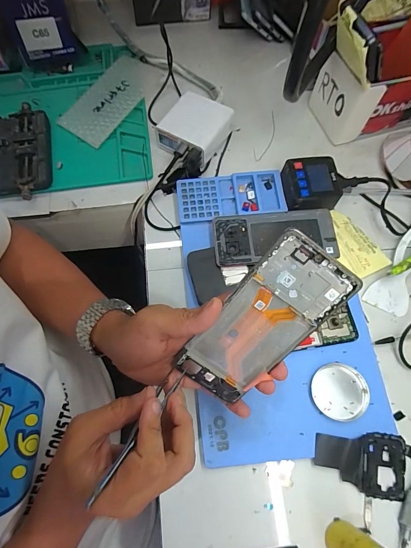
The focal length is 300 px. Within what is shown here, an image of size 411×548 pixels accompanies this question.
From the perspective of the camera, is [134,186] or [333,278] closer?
[333,278]

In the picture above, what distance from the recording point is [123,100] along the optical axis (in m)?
0.531

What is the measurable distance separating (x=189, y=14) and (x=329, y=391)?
69.9cm

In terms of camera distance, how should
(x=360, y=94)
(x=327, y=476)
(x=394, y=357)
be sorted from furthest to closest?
1. (x=360, y=94)
2. (x=394, y=357)
3. (x=327, y=476)

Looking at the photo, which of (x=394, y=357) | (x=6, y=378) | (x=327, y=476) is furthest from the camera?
(x=394, y=357)

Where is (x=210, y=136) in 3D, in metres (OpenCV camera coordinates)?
(0.004, -0.191, 0.471)

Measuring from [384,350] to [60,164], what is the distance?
1.749 ft

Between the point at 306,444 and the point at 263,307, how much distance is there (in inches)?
7.32

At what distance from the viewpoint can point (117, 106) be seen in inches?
20.64

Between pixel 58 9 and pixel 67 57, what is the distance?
0.062m

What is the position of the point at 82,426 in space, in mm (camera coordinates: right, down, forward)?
(-100, 125, 226)

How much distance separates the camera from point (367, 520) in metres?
0.303

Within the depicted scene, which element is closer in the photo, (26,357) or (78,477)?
(78,477)

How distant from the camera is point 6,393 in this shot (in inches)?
11.10

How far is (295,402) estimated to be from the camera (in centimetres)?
34.7

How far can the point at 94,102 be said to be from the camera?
529 millimetres

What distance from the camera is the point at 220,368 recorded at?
0.283 metres

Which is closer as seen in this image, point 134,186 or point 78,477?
point 78,477

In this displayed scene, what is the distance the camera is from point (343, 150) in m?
0.522

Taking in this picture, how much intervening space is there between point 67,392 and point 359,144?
0.564m

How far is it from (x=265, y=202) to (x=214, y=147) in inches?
4.91

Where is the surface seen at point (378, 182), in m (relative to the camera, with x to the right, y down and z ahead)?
(0.241, -0.122, 0.470)

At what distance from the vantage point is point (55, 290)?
1.113 ft
